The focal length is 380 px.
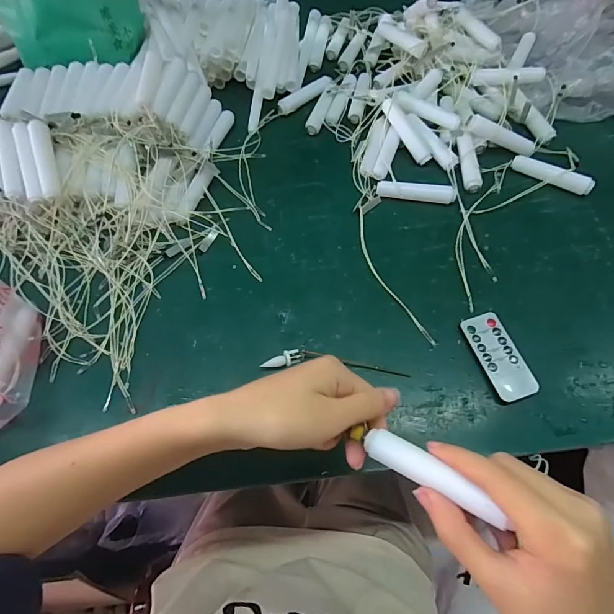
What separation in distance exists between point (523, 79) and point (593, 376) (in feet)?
1.300

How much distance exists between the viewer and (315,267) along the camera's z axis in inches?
16.42

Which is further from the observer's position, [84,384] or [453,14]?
[453,14]

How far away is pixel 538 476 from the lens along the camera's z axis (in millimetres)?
200

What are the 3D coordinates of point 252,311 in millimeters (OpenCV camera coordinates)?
(-57, 5, 398)

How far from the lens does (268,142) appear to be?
508 millimetres

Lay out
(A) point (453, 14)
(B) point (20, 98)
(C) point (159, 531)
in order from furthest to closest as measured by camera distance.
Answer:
(C) point (159, 531) → (A) point (453, 14) → (B) point (20, 98)

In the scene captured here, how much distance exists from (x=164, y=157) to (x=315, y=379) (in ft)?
1.109

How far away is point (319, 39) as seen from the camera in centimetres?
57.6

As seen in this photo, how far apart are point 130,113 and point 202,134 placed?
83 millimetres

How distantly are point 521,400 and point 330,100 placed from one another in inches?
17.29

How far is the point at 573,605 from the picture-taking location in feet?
0.571

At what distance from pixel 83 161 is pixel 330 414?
1.322 ft

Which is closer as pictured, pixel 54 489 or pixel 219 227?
pixel 54 489

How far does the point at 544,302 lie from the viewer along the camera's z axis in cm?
39.1

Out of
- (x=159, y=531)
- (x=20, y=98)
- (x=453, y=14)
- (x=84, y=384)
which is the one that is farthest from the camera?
(x=159, y=531)

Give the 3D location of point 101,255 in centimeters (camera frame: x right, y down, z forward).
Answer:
(-22.3, -5.6, 41.4)

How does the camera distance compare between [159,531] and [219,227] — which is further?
[159,531]

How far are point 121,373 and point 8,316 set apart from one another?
0.394 ft

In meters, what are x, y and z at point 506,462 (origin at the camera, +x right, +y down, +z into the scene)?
(0.108, 0.085, 0.207)

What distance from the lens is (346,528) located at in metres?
0.532

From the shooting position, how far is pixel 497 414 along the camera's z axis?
0.340 metres

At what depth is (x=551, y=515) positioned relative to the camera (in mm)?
177
